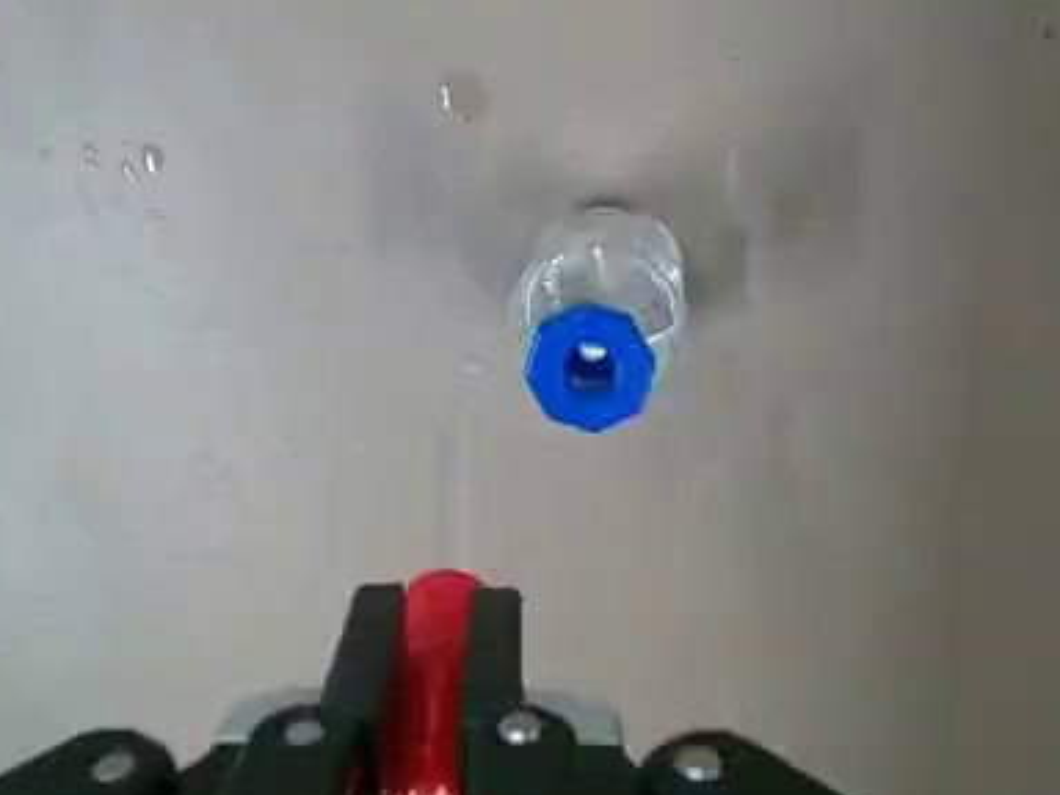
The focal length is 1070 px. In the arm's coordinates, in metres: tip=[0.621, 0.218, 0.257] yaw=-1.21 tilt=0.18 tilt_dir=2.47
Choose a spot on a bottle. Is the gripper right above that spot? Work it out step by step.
Bottle: pixel (586, 327)
Spot straight below the gripper: (553, 354)
Gap right in the image ≈ 0.008 m
Gap up in the image ≈ 0.008 m
Image right, in the arm's axes = (cos(yaw), sin(yaw)) = (cos(-1.21), sin(-1.21)) = (0.353, -0.936)
Image up, in the arm's axes = (-sin(yaw), cos(yaw)) = (0.936, 0.353)
Move = gap right * image right + gap up * image up = 0.008 * (0.353, -0.936) + 0.008 * (0.936, 0.353) = (0.010, -0.005) m
Target = tip + move = (0.621, 0.218) + (0.010, -0.005) = (0.631, 0.213) m
Distance to move = sqrt(0.010^2 + (-0.005)^2) = 0.011 m
Lined up (within 0.02 m)? 0.011 < 0.02, so yes
